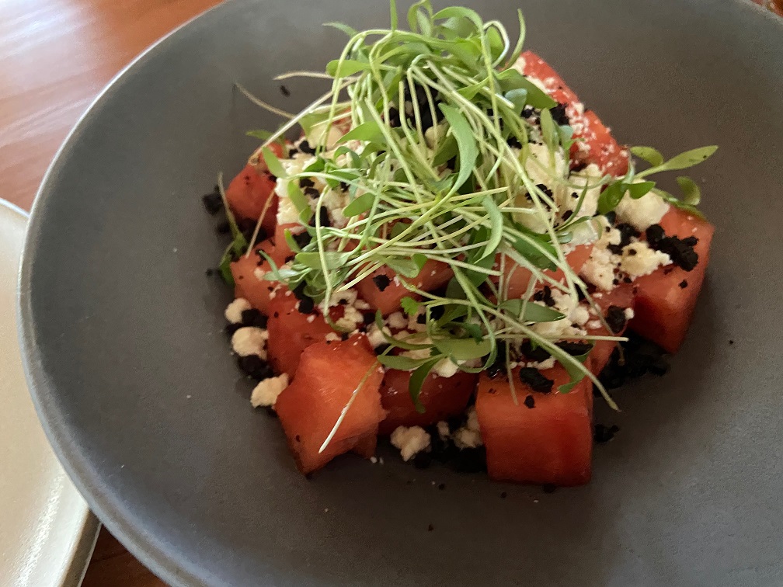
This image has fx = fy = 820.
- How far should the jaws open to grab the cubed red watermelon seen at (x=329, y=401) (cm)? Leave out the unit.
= 2.2
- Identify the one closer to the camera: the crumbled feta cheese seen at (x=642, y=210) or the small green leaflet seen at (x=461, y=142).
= small green leaflet
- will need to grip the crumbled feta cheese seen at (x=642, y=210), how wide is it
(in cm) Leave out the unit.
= 1.3
